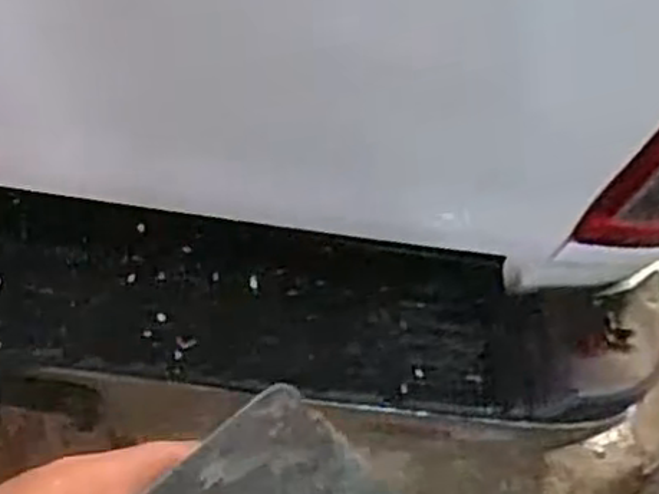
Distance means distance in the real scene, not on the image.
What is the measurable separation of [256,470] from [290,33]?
0.443 meters

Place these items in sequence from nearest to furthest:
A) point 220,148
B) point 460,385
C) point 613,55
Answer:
point 613,55 < point 220,148 < point 460,385

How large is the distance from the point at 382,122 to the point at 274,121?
0.083 metres

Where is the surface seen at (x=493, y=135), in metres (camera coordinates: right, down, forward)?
(0.114, -0.084, 0.739)

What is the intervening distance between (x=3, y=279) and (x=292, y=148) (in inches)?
11.38

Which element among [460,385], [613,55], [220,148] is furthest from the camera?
[460,385]

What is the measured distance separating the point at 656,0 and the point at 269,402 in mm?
452

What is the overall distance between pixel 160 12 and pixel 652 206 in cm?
42.2

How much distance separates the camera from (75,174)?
0.775 metres

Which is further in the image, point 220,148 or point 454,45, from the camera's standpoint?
point 220,148

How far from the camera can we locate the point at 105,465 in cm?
29.5

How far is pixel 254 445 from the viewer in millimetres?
302

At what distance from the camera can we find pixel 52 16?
2.223 feet

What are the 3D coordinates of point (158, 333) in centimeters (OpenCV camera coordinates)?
(-15.5, 7.8, 80.2)

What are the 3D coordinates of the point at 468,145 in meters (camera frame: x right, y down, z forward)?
(0.098, -0.077, 0.748)

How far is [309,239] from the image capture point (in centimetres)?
87.6

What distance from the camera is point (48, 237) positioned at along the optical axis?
0.827 metres

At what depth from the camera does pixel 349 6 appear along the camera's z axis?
657 millimetres

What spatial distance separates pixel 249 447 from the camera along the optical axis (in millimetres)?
302

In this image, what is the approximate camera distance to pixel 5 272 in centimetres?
80.2

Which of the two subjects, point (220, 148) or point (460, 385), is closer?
point (220, 148)

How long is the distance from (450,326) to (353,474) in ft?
1.902
